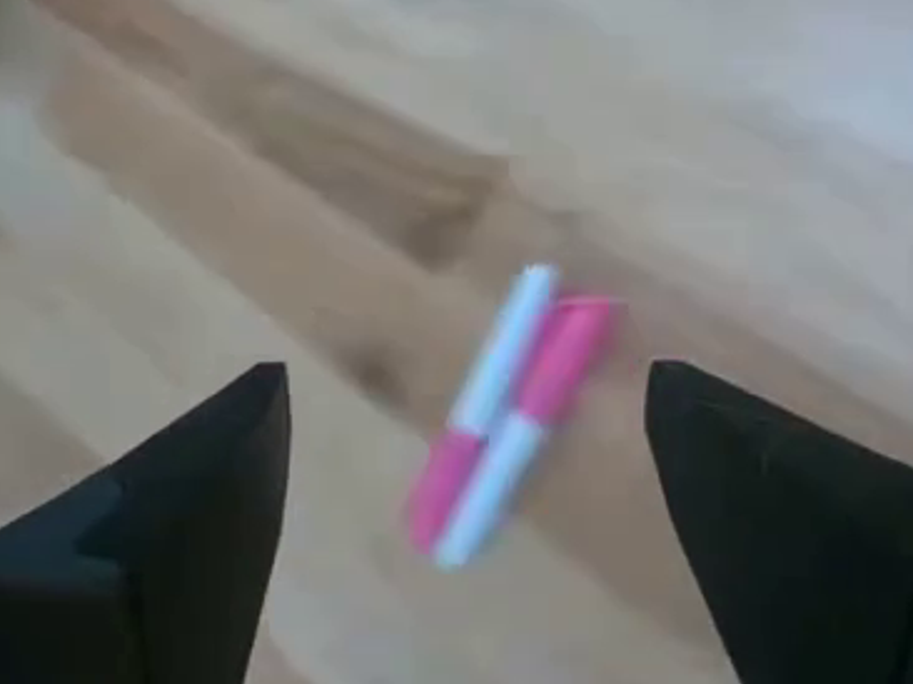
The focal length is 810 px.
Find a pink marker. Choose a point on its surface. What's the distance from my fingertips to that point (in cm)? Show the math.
Where the fingertips would meet: pixel (471, 386), depth ≈ 10.9 cm
Pink marker: pixel (574, 333), depth ≈ 21.6 cm
Ahead = object depth - fingertip depth = 21.6 - 10.9 = 10.7 cm
Right of the fingertips ≈ 3.8 cm
Down from the fingertips ≈ 0.4 cm
Total distance = sqrt(ahead^2 + right^2 + down^2) = sqrt(10.7^2 + 3.8^2 + 0.4^2) = 11.4 cm
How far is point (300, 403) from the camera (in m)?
0.264
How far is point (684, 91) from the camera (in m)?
0.215
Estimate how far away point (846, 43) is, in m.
0.197
